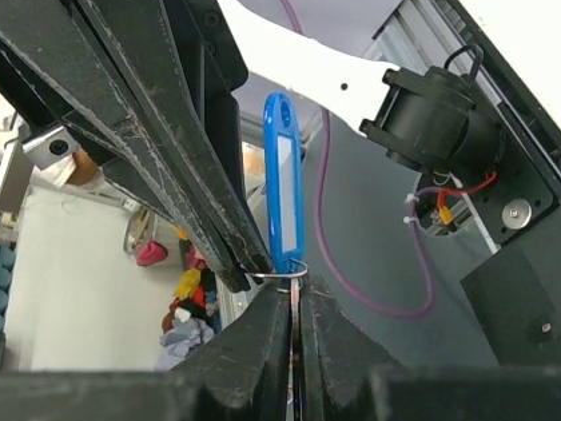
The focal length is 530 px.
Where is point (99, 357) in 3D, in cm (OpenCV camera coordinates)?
(-80.3, 65.3, 236.1)

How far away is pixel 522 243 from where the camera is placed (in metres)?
0.470

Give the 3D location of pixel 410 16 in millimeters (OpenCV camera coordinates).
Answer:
(175, -260, 697)

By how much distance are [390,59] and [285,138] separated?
618 mm

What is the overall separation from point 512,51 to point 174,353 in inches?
82.31

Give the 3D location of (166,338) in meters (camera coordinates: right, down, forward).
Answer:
(-0.520, 0.587, 2.424)

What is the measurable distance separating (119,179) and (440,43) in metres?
0.560

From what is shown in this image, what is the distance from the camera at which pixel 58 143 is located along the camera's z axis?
0.184 metres

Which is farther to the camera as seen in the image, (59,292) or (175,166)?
(59,292)

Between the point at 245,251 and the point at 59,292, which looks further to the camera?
the point at 59,292

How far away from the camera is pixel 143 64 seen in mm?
126

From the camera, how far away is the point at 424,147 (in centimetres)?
44.9

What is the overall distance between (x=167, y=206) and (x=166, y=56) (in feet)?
0.117

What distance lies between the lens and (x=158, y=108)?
0.412 feet

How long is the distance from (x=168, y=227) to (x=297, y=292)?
2717mm

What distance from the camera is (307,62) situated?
469mm

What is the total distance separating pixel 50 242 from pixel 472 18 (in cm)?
245.7

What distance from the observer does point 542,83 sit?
497 mm

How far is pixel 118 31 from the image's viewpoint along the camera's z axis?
0.411 feet

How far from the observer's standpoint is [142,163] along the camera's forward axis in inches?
4.98

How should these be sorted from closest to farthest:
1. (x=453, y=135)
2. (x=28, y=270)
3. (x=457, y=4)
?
(x=453, y=135) → (x=457, y=4) → (x=28, y=270)

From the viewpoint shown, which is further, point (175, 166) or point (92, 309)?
point (92, 309)

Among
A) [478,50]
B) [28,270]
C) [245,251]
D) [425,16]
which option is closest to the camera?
[245,251]
